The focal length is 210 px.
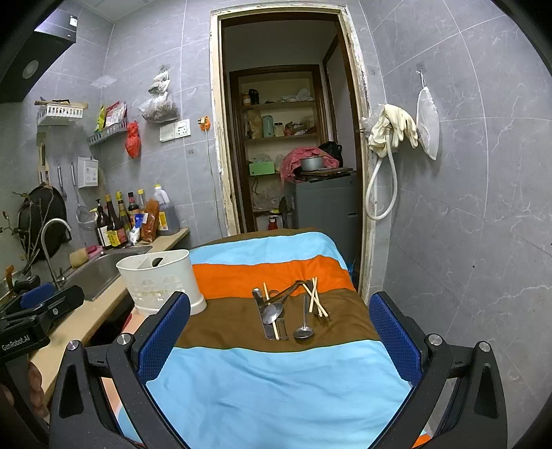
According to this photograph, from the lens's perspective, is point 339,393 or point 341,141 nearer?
point 339,393

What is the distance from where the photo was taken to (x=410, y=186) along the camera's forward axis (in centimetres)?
78.4

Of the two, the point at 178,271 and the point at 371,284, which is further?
the point at 371,284

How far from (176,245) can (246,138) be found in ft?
4.85

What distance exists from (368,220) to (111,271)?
4.341 ft

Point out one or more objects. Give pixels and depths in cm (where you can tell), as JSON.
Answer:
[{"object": "doorway", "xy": [286, 144], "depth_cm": 215.7}, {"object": "grey tiled wall", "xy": [466, 224]}, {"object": "ladle", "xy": [304, 331], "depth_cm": 32.7}]

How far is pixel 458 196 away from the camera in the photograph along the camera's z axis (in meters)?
0.49

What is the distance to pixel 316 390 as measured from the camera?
0.712 feet

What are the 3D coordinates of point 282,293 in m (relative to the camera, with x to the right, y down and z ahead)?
(0.010, 0.131, 0.448)

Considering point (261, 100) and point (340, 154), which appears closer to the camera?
point (340, 154)

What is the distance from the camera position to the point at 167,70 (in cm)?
74.1

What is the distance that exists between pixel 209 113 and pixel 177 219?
21.38 inches

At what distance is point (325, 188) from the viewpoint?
4.417 ft

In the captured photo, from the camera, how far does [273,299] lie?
42.6cm

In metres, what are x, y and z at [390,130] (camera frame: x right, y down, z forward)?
(0.471, -0.426, 0.724)

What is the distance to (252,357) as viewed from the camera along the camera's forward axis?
27.9cm

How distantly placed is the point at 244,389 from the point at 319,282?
1.029 ft

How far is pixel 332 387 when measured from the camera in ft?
0.72
